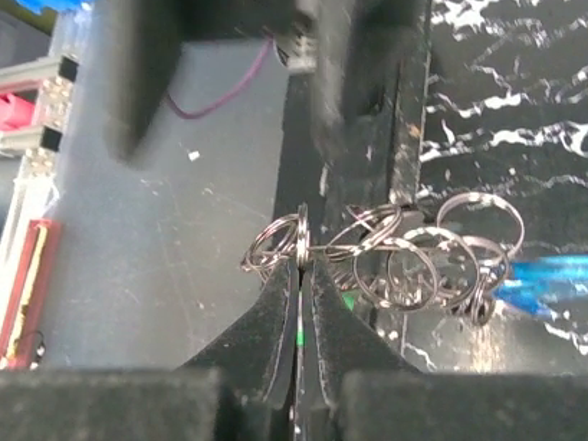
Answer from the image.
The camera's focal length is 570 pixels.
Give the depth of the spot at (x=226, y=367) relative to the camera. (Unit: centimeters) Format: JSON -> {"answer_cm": 8.0}
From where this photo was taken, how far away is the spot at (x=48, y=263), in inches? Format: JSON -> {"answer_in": 29.0}
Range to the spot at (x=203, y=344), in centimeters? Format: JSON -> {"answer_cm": 58.6}
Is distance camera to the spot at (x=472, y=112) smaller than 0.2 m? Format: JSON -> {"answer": false}
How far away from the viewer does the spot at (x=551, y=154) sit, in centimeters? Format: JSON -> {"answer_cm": 44.5}
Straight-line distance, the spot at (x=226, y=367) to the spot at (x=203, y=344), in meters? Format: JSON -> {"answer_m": 0.523}
